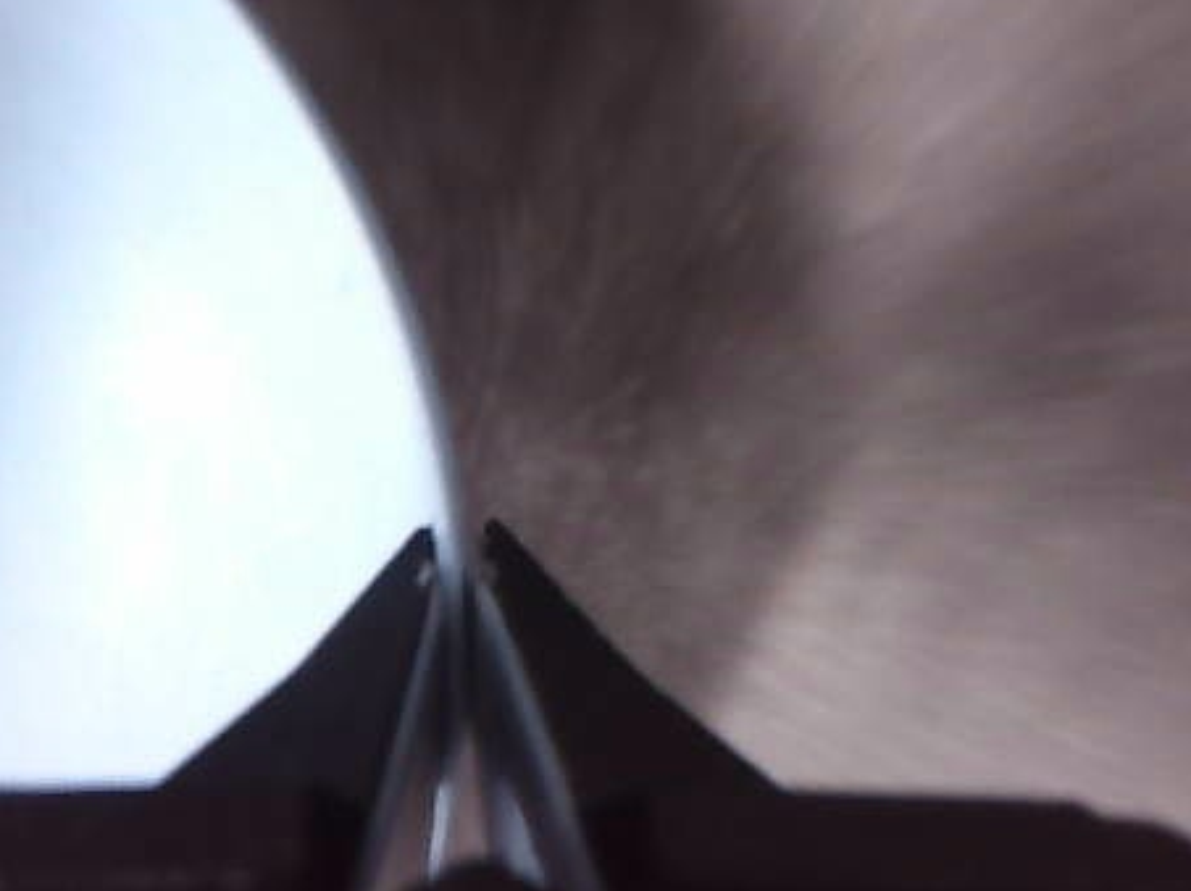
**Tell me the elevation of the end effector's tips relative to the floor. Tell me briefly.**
The tips are 5.2 cm up.

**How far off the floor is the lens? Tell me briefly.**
It's 16.9 cm up.

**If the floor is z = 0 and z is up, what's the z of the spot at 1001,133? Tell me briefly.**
It's 0.0 cm up.

